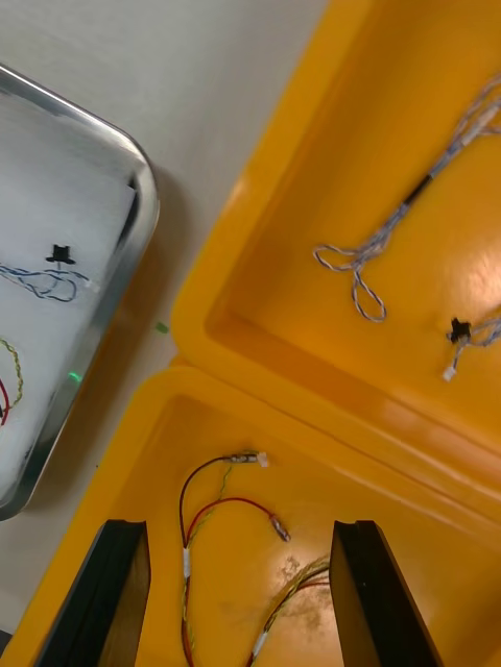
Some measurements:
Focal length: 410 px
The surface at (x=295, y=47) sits 22 cm from the camera.
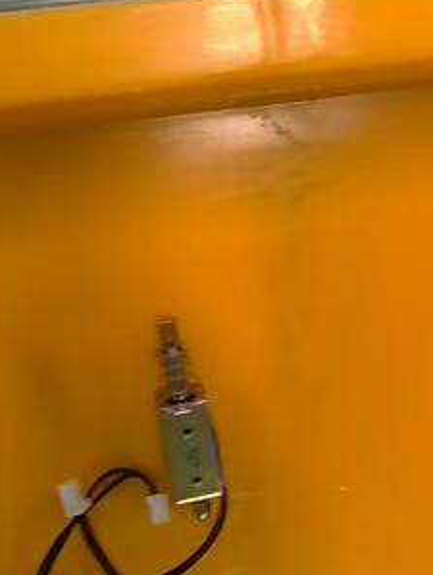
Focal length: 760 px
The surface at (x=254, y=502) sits 24 cm from the camera.
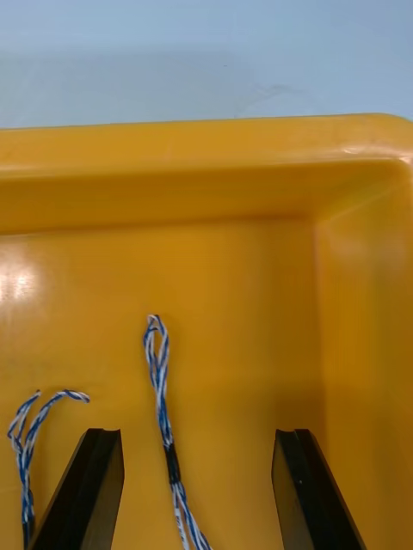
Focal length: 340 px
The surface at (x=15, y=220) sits 14 cm from the camera.
